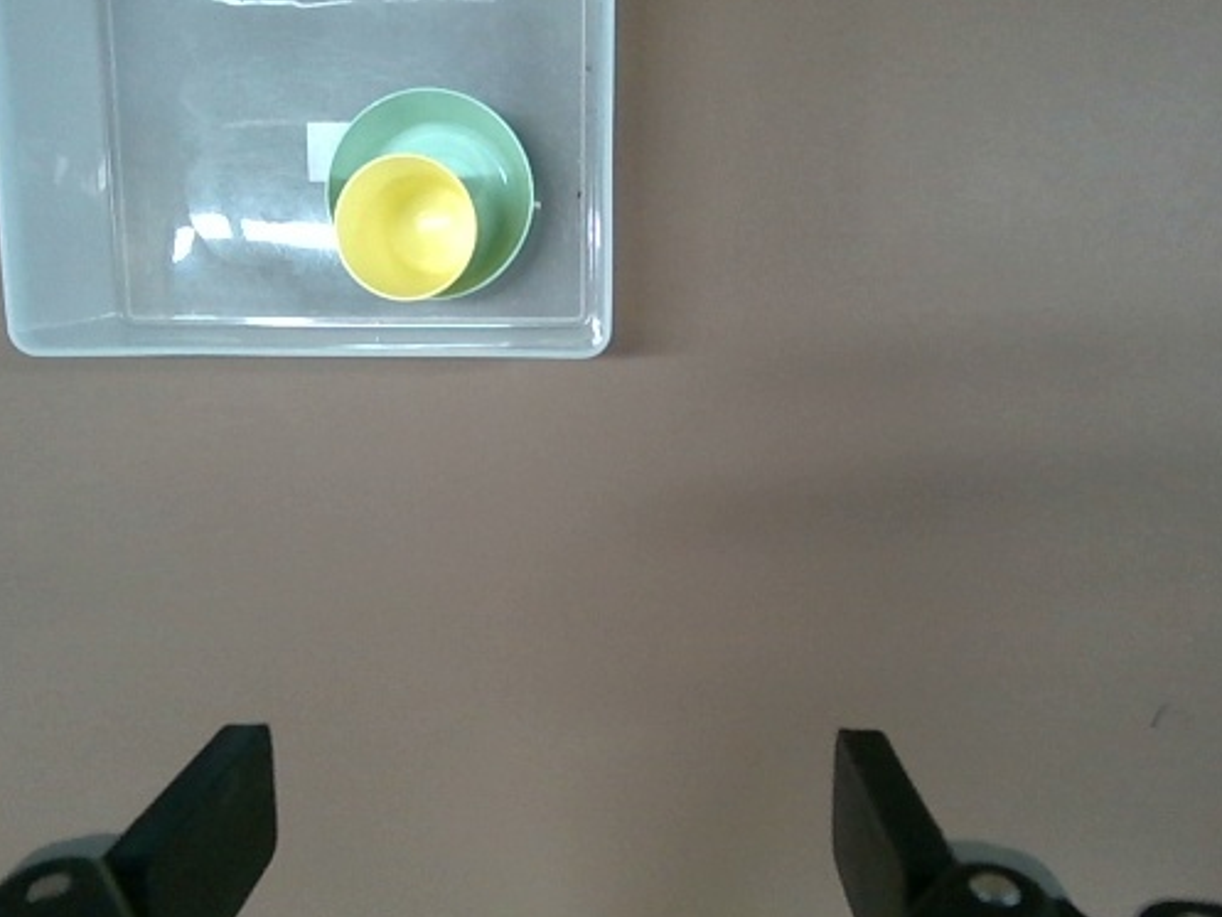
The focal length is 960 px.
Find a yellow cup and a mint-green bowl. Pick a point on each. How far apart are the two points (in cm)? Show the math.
Yellow cup: at (402, 212), depth ≈ 52.0 cm
Mint-green bowl: at (446, 126), depth ≈ 58.2 cm
Offset across the image ≈ 6.8 cm
Depth offset = 58.2 − 52.0 = 6.2 cm
Total distance = √(offset across the image² + depth offset²) = √(6.8² + 6.2²) = 9.2 cm
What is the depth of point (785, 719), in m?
0.65
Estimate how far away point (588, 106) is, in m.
0.58
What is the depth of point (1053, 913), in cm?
10.1
